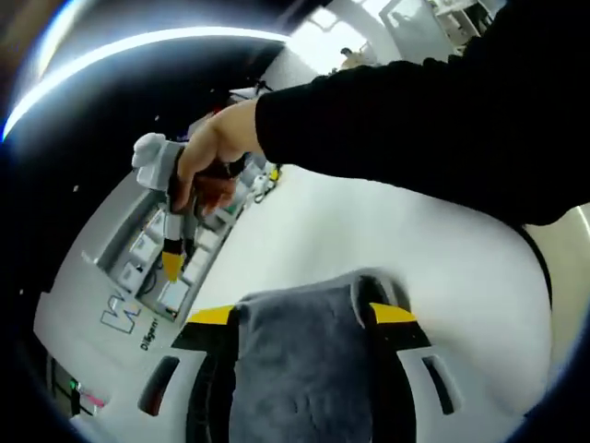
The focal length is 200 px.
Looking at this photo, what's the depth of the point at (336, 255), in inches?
9

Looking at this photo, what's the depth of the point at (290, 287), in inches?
10

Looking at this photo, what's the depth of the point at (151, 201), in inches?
84

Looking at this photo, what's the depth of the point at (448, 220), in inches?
5

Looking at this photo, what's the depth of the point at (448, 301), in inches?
4

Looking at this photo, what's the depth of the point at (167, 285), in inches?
71

